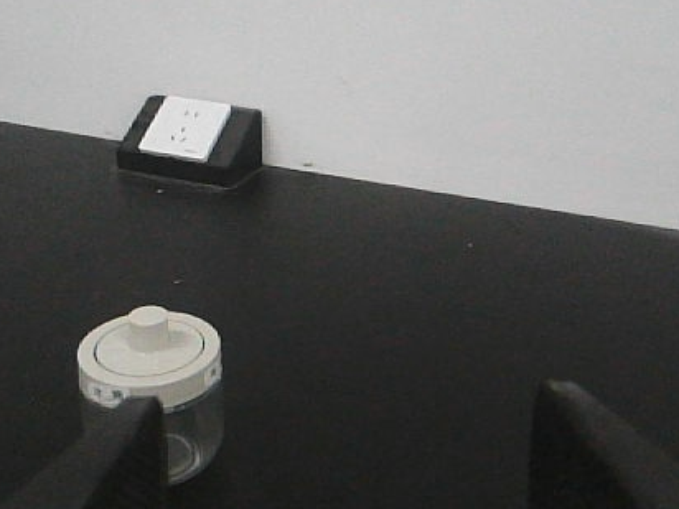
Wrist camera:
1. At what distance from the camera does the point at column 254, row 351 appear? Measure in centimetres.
62.3
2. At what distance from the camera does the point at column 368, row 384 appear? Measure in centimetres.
58.9
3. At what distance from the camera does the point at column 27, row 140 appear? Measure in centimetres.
104.3
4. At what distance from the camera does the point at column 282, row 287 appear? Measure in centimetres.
71.6
